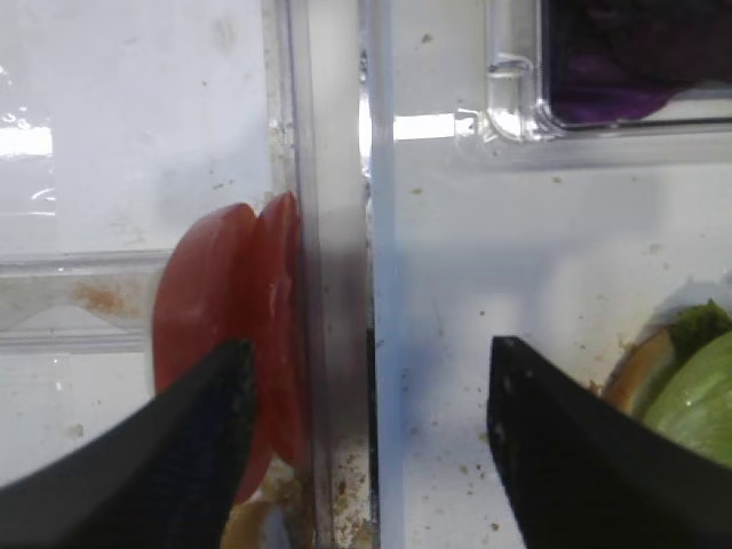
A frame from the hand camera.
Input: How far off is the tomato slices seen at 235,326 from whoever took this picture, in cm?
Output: 14.2 cm
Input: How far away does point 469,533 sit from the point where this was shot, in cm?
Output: 20.8 cm
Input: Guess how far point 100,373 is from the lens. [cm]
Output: 21.2 cm
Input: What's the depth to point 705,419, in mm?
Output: 168 mm
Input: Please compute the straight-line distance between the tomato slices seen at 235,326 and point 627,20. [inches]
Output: 5.7 in
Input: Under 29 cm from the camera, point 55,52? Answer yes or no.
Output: yes
